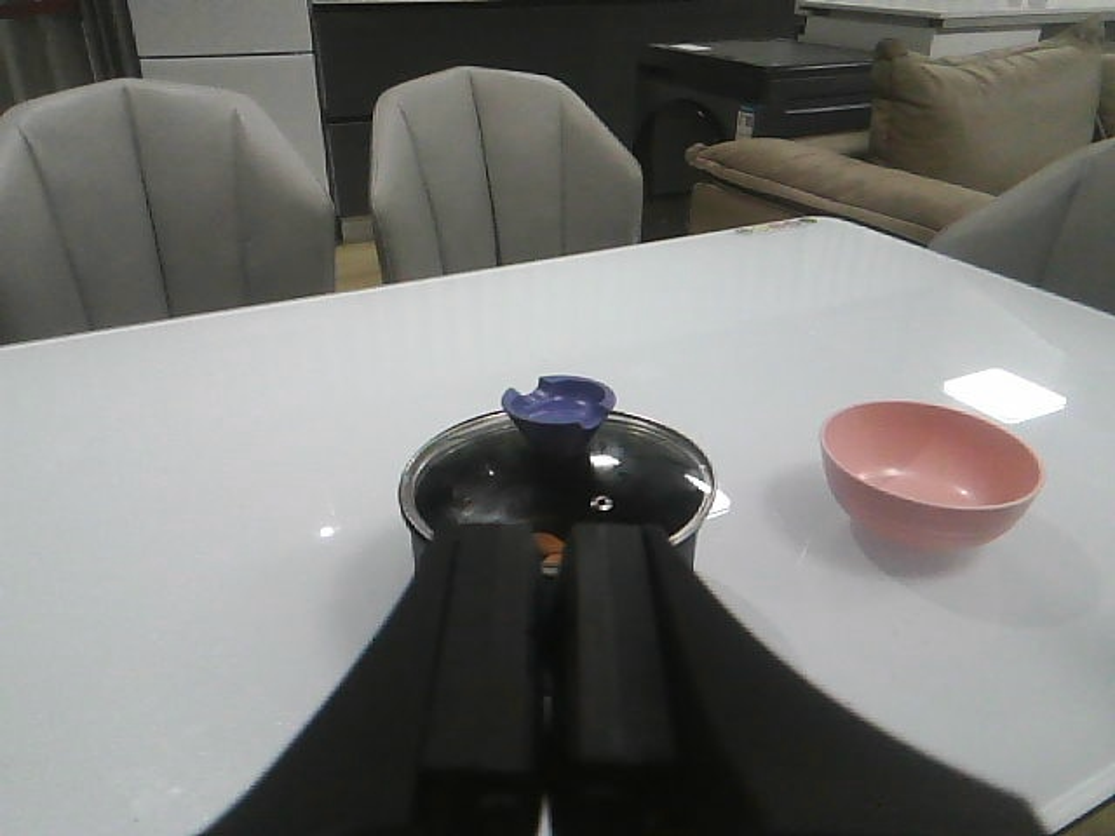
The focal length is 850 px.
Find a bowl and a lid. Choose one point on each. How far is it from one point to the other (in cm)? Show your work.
Bowl: pixel (931, 478), depth: about 59.0 cm
Lid: pixel (640, 474), depth: about 46.4 cm
Offset in the image plane: about 21.2 cm
Depth offset = 59.0 - 46.4 = 12.6 cm
Total distance = sqrt(offset in the image plane^2 + depth offset^2) = sqrt(21.2^2 + 12.6^2) = 24.7 cm
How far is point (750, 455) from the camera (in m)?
0.65
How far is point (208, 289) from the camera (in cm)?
131.5
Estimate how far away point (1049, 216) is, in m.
1.02
